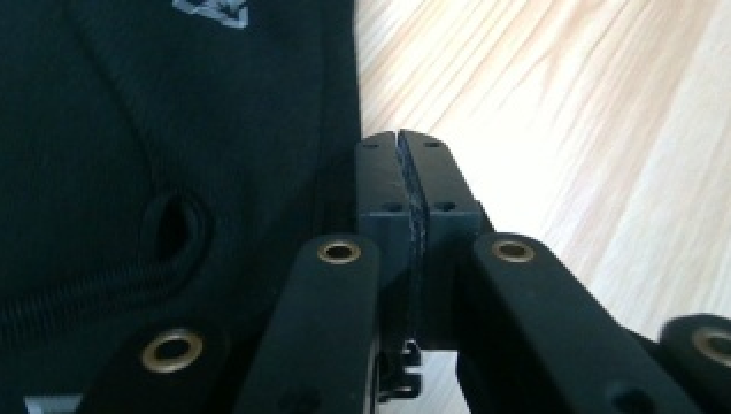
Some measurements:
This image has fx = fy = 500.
The spot at pixel (x=640, y=304) — depth? Answer: 0.13 m
If I'm looking through this camera, how far away is the spot at pixel (x=405, y=143)? Answer: 0.11 m
I need the actual distance from the spot at pixel (x=578, y=208) to the spot at pixel (x=212, y=17), not the on-screen one. Answer: 0.10 m
